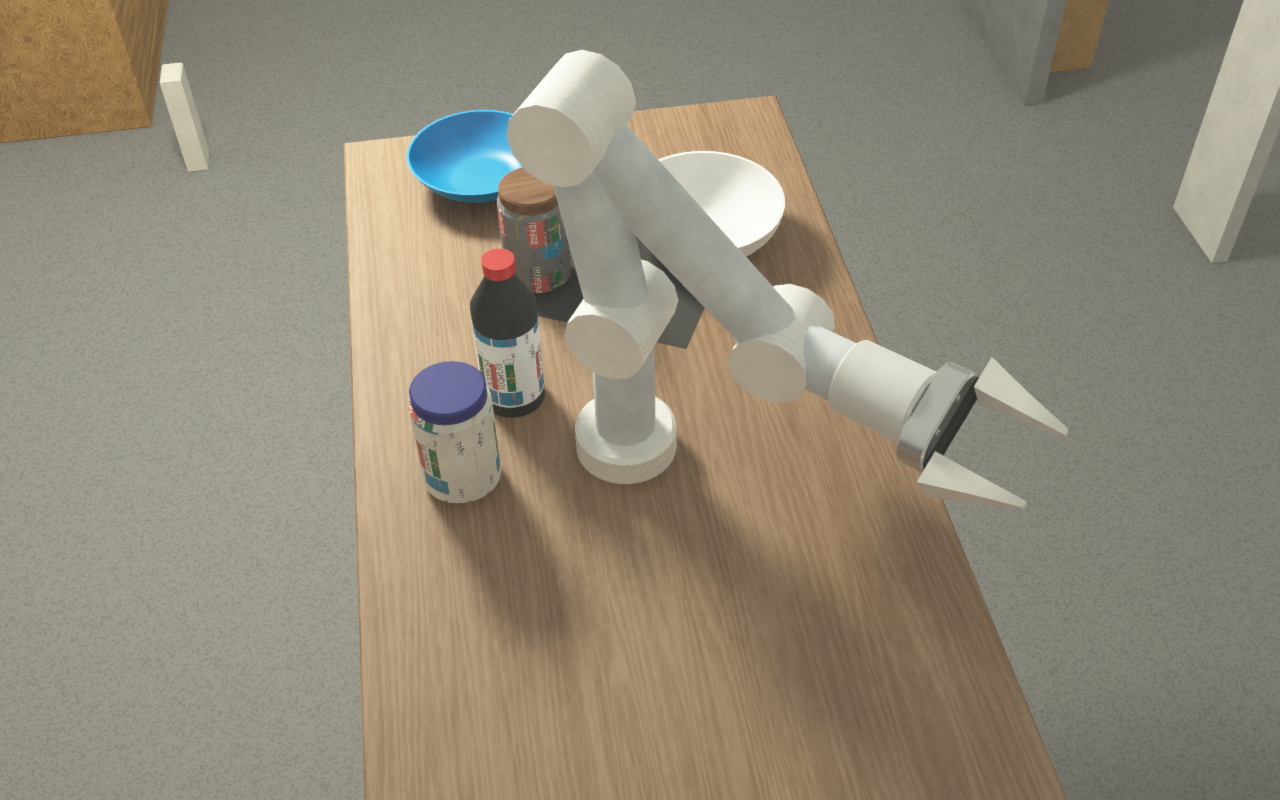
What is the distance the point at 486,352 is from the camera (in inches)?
50.66

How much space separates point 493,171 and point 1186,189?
1.83 meters

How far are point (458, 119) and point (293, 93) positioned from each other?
1.81m

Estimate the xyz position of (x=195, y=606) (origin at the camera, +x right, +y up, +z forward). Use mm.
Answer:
(-737, -342, 2263)

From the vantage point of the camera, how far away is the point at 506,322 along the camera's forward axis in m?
1.25

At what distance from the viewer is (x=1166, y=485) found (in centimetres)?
240.8

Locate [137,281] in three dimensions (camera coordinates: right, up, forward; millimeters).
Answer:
(-1039, 245, 2823)

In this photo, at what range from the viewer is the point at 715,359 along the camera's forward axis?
1397 mm

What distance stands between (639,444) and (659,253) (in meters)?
0.22

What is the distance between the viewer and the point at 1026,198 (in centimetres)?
296.4

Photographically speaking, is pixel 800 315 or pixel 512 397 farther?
pixel 512 397

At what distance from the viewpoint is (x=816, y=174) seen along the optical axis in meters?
3.03

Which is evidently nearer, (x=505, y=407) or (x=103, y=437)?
(x=505, y=407)

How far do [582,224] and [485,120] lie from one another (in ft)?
1.95

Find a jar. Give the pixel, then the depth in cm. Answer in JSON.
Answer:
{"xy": [533, 231], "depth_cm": 139.9}

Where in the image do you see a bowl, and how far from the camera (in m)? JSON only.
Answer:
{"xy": [463, 155], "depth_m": 1.631}

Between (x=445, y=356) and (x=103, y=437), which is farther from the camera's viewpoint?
(x=103, y=437)

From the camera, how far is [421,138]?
160.4 cm

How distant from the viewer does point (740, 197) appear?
61.08 inches
